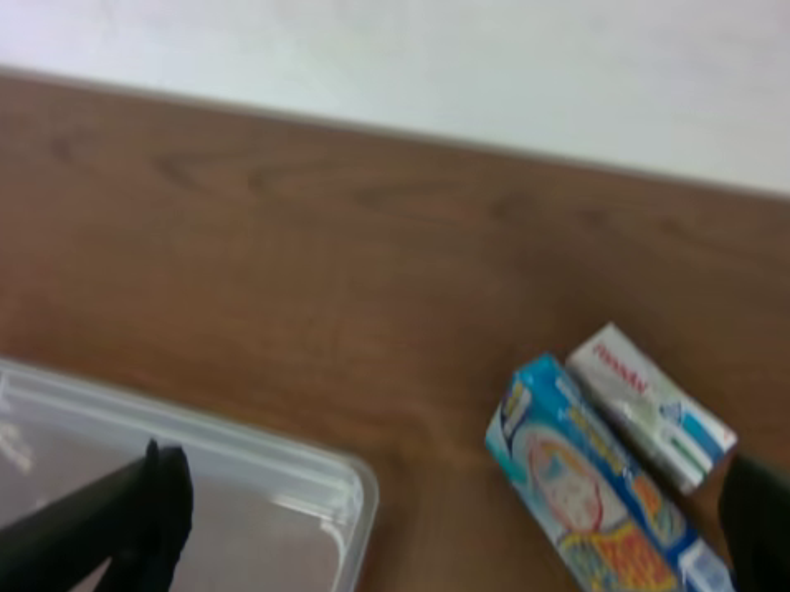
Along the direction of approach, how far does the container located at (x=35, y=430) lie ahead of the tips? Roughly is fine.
The container located at (x=35, y=430): 22cm.
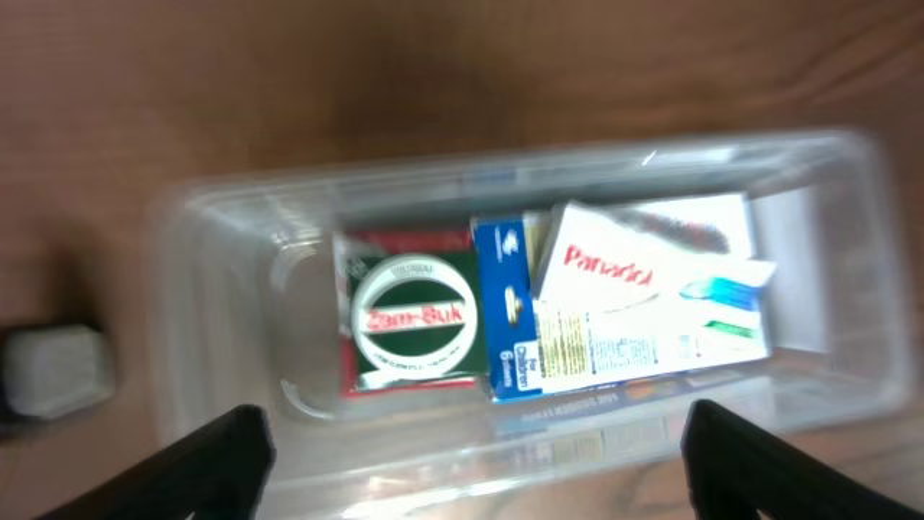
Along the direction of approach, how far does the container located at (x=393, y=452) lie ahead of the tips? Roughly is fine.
The container located at (x=393, y=452): 13cm.
